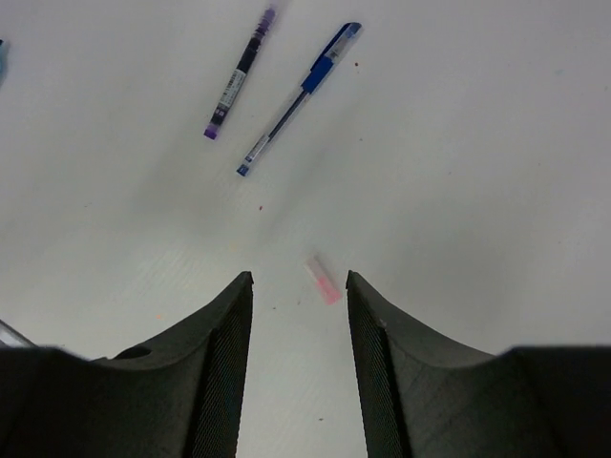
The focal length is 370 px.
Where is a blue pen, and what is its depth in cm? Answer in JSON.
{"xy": [336, 50], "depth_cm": 29.0}
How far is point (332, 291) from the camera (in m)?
0.30
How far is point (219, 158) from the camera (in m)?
0.30
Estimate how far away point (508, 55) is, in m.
0.29
